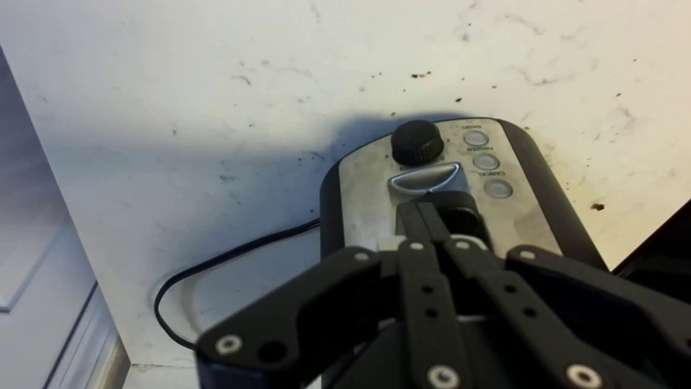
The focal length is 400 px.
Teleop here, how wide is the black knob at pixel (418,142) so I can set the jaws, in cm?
Maybe 2.7 cm.

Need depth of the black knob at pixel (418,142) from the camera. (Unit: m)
Close to 0.211 m.

